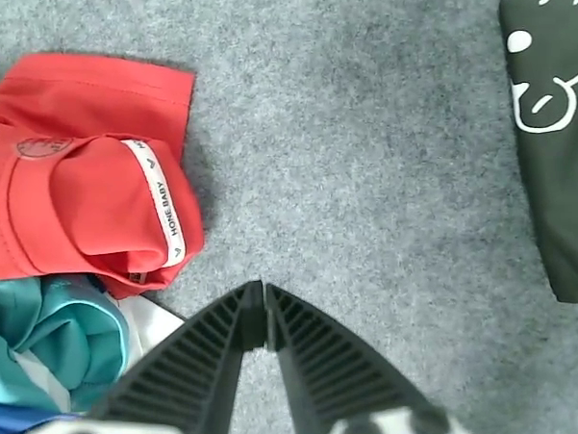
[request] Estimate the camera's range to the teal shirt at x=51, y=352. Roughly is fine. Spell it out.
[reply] Two hundred nineteen millimetres.
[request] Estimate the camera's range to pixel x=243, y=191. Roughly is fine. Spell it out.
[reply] Two hundred fifty-one millimetres.
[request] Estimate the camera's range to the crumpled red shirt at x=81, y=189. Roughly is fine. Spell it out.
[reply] One hundred eighty-seven millimetres.
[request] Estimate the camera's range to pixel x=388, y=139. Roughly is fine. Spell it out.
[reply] Two hundred forty millimetres.
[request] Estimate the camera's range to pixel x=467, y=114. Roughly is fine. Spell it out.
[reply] Two hundred thirty-five millimetres.
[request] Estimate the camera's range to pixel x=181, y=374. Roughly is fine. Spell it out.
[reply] Ninety millimetres.
